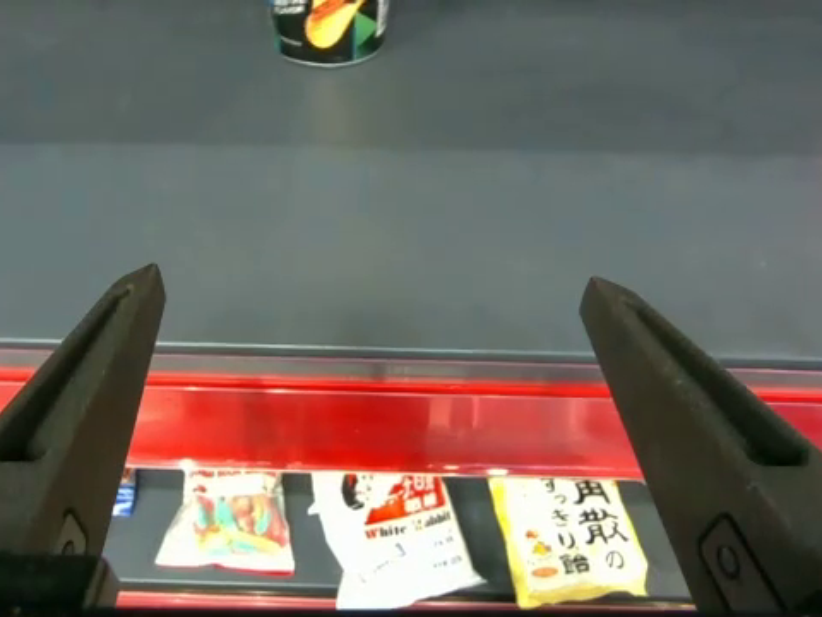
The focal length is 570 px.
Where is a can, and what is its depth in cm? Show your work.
Location: (329, 31)
Edges: (276, 33), (384, 33)
Apparent size = 384 - 276 = 108 px
Actual size ~ 5.3 cm
Distance from the camera = focal length * actual size / apparent size = 570 * 5.3 / 108 = 28.0 cm
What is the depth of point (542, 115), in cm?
24.7
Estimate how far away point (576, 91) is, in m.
0.259
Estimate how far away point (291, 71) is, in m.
0.273
